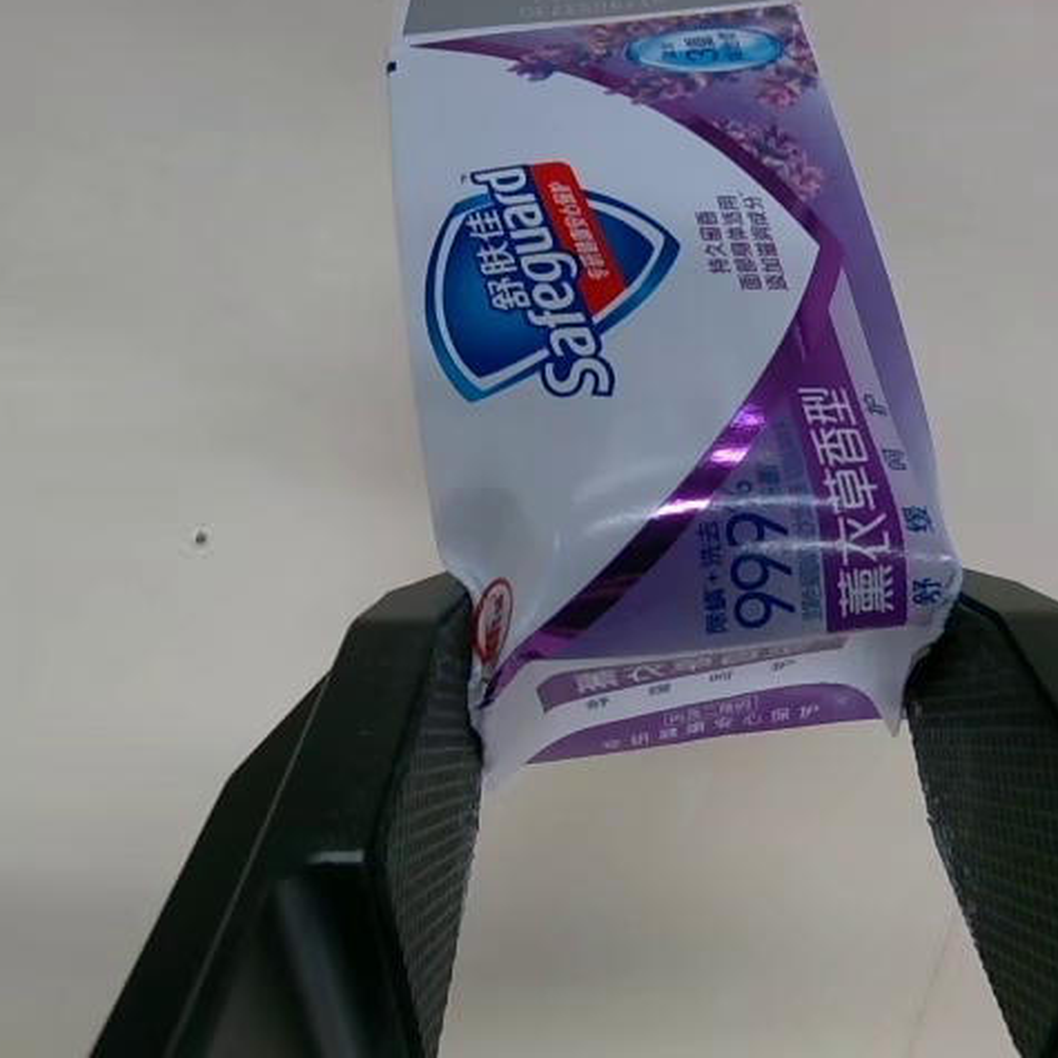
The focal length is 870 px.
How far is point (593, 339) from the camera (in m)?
0.090
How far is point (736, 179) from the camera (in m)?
0.104
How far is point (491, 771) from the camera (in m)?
0.094
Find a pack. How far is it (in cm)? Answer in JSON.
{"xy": [673, 424], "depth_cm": 8.3}
